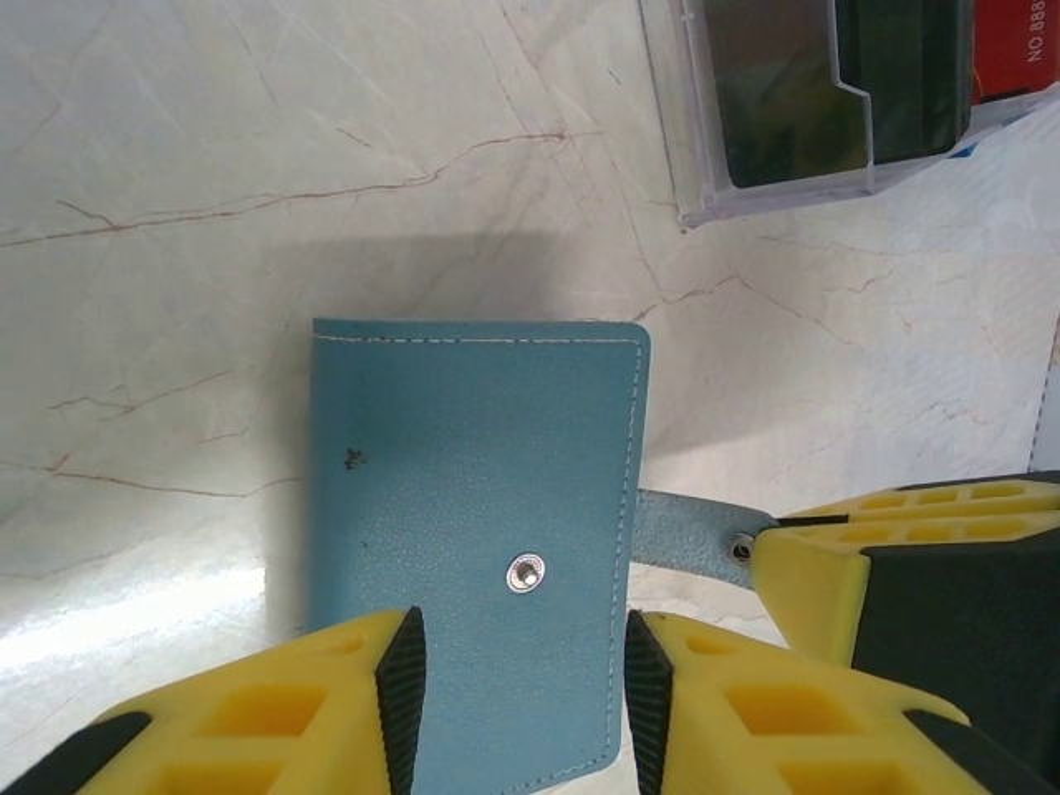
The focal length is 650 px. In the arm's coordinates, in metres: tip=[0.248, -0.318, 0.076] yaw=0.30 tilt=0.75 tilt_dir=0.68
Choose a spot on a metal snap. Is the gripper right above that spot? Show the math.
Metal snap: at (527, 573)
Going straight down, the gripper lands at: (395, 562)
Offset right in the picture: about 0.027 m
Offset up in the picture: about -0.010 m
Picture right, in the arm's axes = (cos(yaw), sin(yaw)) = (cos(0.30), sin(0.30)) = (0.955, 0.296)
Picture up, in the arm's axes = (-sin(yaw), cos(yaw)) = (-0.296, 0.955)
Move = offset right * picture right + offset up * picture up = 0.027 * (0.955, 0.296) + (-0.010) * (-0.296, 0.955) = (0.029, -0.002) m
New position = tip + move = (0.248, -0.318) + (0.029, -0.002) = (0.277, -0.320) m
Length of the move = sqrt(0.029^2 + (-0.002)^2) = 0.029 m
Lined up (within 0.02 m)? 0.029 >= 0.02, so no
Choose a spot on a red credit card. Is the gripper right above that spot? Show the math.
Red credit card: at (1014, 50)
Going straight down, the gripper lands at: (395, 562)
Offset right in the picture: about 0.162 m
Offset up in the picture: about 0.107 m
Picture right, in the arm's axes = (cos(yaw), sin(yaw)) = (cos(0.30), sin(0.30)) = (0.955, 0.296)
Picture up, in the arm's axes = (-sin(yaw), cos(yaw)) = (-0.296, 0.955)
Move = offset right * picture right + offset up * picture up = 0.162 * (0.955, 0.296) + 0.107 * (-0.296, 0.955) = (0.123, 0.150) m
New position = tip + move = (0.248, -0.318) + (0.123, 0.150) = (0.371, -0.168) m
Length of the move = sqrt(0.123^2 + 0.150^2) = 0.194 m
Lined up (within 0.02 m)? 0.194 >= 0.02, so no
